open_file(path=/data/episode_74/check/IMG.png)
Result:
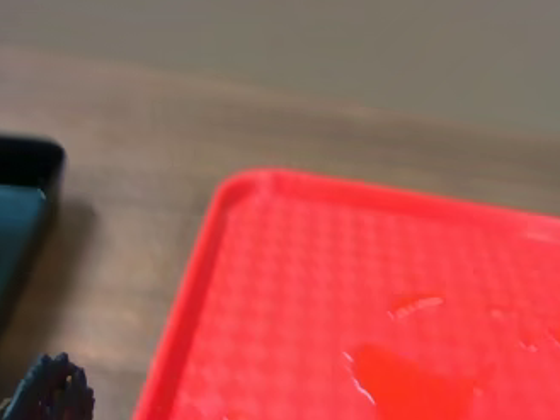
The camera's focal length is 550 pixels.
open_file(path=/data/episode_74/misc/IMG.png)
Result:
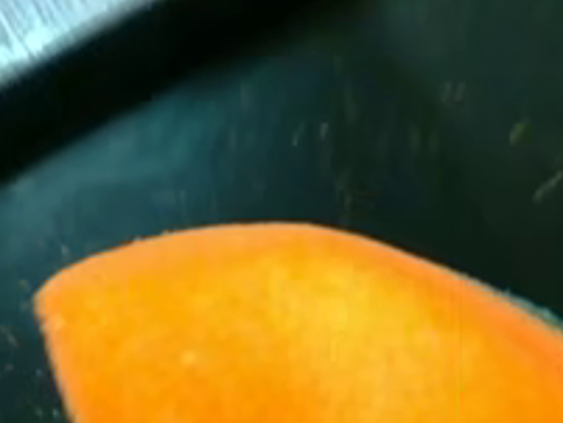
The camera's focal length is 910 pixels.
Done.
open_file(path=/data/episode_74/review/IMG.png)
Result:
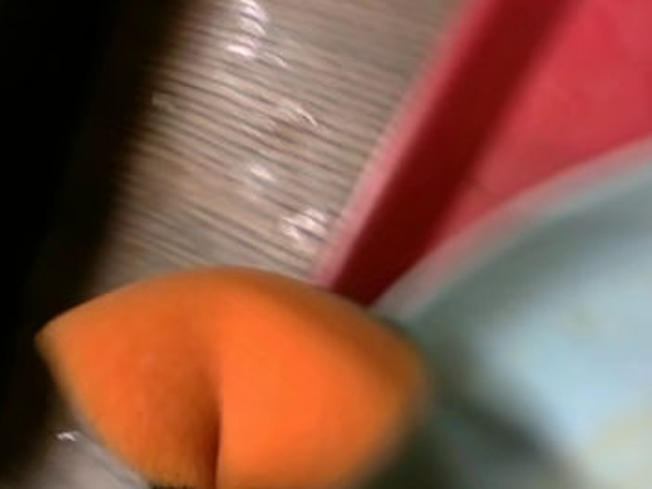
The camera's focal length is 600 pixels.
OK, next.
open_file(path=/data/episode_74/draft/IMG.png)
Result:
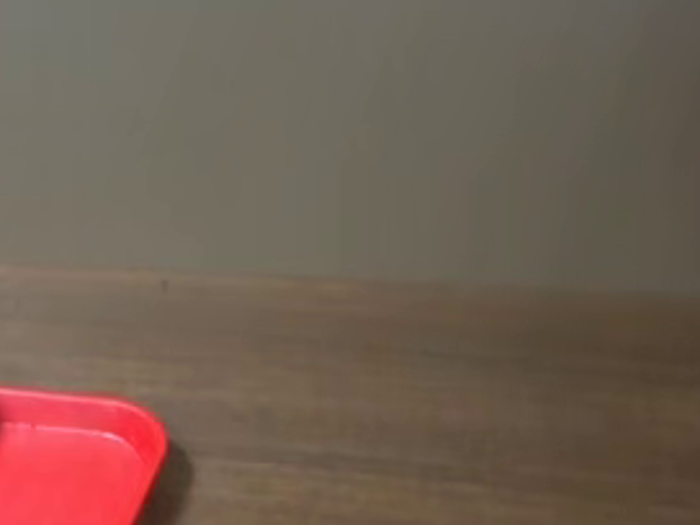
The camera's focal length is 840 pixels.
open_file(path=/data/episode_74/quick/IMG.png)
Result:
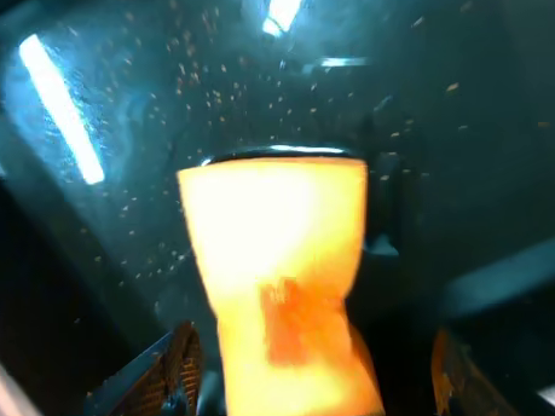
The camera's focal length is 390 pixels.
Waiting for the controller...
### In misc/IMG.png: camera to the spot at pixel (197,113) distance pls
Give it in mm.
~219 mm

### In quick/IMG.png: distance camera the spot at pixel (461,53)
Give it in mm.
~123 mm

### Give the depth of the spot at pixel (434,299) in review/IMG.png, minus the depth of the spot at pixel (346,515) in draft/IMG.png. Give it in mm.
-266 mm

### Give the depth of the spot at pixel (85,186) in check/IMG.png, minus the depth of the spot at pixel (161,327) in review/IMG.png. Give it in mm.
326 mm

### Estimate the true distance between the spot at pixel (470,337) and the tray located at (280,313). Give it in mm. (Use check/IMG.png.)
~117 mm

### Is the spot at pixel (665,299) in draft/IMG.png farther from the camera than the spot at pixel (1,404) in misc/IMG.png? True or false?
True

